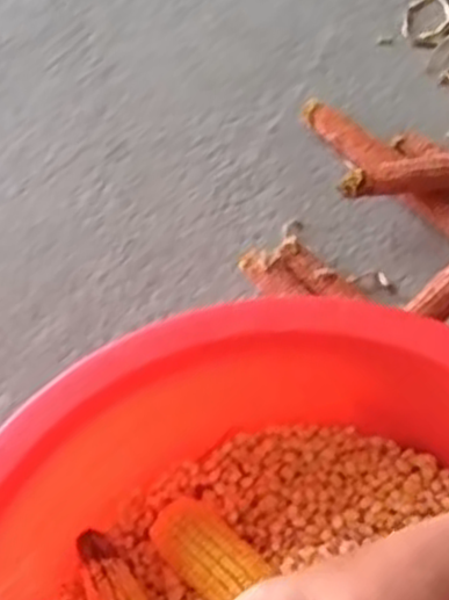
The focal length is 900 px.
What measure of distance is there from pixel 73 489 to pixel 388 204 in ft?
1.297

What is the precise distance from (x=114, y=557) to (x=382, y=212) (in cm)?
40.2

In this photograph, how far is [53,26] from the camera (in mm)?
1040

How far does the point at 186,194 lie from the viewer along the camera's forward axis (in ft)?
2.931

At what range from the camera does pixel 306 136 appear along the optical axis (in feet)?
2.961

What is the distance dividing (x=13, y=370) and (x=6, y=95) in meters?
0.352

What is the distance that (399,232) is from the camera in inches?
33.65

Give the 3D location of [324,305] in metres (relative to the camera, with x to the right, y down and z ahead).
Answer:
(0.075, 0.004, 0.674)

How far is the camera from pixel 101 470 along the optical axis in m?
0.741

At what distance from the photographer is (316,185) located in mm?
889

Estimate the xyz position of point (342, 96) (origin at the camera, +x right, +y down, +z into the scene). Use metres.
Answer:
(0.120, -0.206, 0.909)

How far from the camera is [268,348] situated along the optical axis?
27.90 inches

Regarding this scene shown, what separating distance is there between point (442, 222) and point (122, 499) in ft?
1.246

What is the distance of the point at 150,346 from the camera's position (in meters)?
0.677

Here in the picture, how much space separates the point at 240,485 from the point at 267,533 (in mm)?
48

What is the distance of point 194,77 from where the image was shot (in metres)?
0.951

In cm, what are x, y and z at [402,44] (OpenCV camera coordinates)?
(18.7, -26.8, 93.8)
